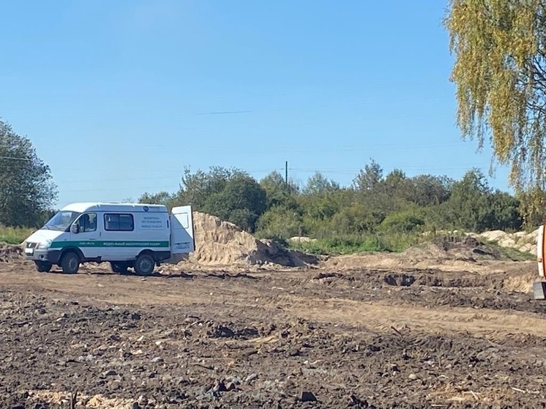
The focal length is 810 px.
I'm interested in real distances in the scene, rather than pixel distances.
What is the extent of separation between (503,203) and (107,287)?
3894 cm

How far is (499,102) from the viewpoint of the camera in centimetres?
1898

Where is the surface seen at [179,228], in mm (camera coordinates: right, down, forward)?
(-3079, 797, 26734)

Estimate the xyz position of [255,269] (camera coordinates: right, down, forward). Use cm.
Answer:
(-67, 255, 3173)

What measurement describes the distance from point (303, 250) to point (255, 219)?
2021cm

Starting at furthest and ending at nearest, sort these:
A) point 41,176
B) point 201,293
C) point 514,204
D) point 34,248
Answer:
point 41,176
point 514,204
point 34,248
point 201,293

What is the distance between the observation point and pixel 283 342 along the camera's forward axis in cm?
1150

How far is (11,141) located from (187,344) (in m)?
58.2

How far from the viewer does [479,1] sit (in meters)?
19.7

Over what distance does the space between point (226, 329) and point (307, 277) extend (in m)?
14.3

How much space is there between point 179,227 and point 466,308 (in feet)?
39.4

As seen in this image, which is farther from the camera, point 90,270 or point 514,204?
point 514,204

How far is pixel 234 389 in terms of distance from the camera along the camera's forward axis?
27.0ft

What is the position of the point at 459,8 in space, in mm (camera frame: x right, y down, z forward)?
(4656, -4903, 20250)

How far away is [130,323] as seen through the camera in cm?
1351

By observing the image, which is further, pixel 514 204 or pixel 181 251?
pixel 514 204

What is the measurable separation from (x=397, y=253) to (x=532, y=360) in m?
31.9

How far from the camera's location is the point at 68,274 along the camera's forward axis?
2492 centimetres

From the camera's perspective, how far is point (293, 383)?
28.1ft

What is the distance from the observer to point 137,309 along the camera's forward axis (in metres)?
16.1

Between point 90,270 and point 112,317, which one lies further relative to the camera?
point 90,270

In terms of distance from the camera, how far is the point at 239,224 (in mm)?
60125

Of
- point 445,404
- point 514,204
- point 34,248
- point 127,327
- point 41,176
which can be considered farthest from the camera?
point 41,176
